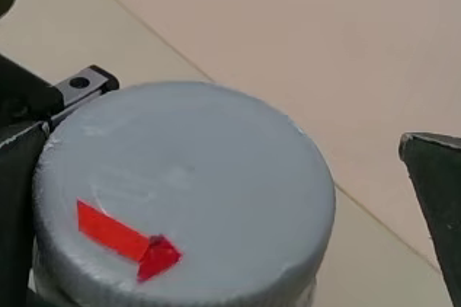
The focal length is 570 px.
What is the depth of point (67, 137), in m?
0.10
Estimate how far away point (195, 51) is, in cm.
52.3
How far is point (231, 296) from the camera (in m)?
0.08
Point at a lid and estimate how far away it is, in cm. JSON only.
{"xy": [188, 195], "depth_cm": 8.8}
